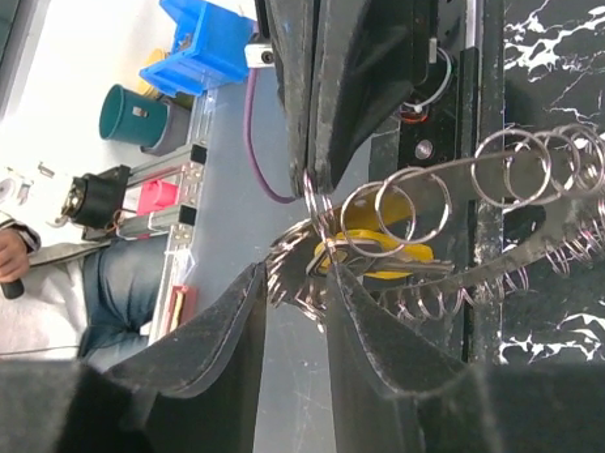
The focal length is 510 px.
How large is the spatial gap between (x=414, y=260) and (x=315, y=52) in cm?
7.4

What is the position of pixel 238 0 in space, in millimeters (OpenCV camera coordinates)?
(-54, -191, 423)

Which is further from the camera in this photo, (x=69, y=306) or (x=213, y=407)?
(x=69, y=306)

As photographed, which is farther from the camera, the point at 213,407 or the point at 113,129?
the point at 113,129

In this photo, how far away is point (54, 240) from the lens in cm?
108.3

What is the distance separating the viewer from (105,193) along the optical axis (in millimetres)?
1045

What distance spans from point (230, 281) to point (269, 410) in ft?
0.65

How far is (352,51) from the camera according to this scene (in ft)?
0.49

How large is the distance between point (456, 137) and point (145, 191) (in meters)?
0.70

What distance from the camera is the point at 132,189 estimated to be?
106.2 cm

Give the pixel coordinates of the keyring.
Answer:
(297,265)

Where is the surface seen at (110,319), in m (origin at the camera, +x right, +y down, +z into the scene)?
(-0.398, 0.192, 1.065)

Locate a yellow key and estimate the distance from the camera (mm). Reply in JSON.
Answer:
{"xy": [388, 244], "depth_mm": 164}

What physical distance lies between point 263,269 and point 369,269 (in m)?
0.04

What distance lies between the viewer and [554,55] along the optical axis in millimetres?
436

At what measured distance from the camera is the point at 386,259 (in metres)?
0.17

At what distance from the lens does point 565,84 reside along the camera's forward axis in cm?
42.3

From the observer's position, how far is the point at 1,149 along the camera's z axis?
1013 millimetres

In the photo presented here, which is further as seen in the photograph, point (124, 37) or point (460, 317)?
point (124, 37)
